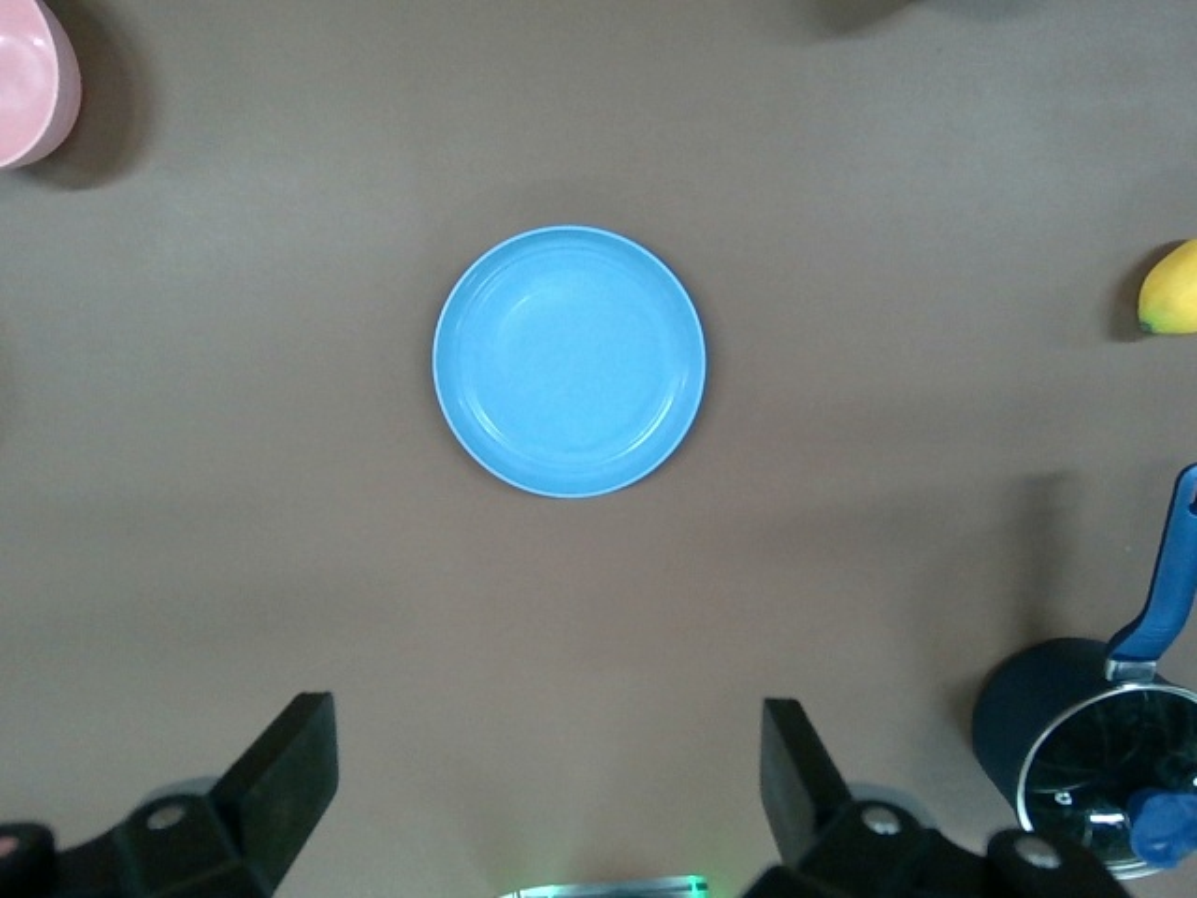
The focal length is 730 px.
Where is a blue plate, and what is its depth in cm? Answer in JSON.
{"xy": [567, 350], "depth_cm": 54.6}
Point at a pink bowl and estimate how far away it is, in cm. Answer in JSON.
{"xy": [40, 66], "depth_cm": 49.6}
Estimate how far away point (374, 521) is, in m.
0.58
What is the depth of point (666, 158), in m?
0.52
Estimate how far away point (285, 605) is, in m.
0.60
